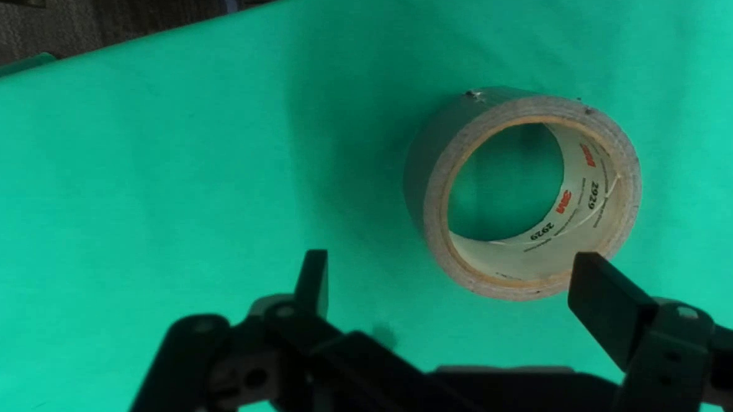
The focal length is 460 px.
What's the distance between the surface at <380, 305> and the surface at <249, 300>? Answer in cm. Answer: 7.6
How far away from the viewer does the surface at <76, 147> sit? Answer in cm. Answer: 23.0
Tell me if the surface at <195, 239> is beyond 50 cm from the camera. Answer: no
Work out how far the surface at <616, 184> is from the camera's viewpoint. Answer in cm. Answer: 20.9
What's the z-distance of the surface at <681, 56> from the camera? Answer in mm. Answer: 242
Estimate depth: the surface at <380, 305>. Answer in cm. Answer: 26.9
